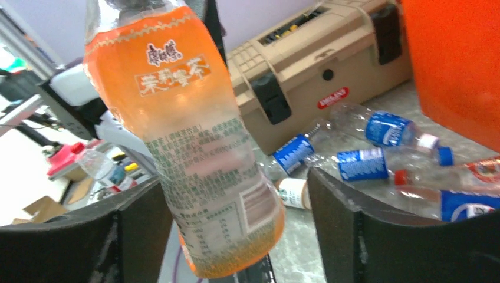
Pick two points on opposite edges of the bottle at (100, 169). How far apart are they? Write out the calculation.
Real size: about 6.6 cm
Endpoints: (93, 178), (110, 158)
Size in pixels = sqrt((110 - 93)^2 + (178 - 158)^2) = 26 px
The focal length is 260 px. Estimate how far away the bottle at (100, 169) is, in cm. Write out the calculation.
Depth = focal length * real size / size in pixels = 260 * 6.6 / 26 = 66.0 cm
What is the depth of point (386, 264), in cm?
6.2
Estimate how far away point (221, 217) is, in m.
0.105
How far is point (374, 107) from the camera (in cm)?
59.5
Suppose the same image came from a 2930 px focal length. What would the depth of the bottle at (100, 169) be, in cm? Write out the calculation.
Depth = focal length * real size / size in pixels = 2930 * 6.6 / 26 = 743.8 cm
